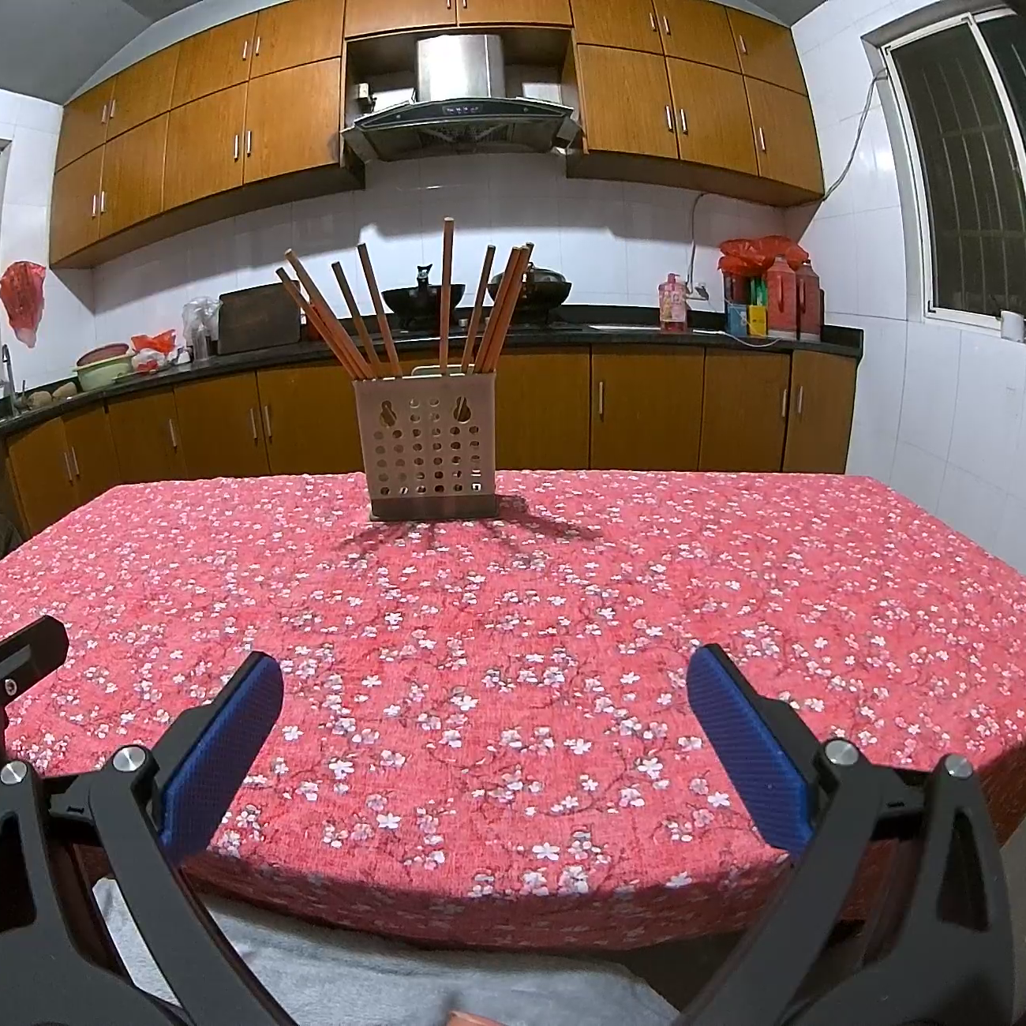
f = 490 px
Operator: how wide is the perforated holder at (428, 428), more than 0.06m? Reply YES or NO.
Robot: YES.
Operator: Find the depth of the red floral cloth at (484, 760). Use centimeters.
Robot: About 21.6cm.
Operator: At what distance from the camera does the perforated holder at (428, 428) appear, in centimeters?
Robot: About 45.1cm.
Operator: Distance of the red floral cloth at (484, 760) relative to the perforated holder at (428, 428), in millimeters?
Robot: About 312mm.
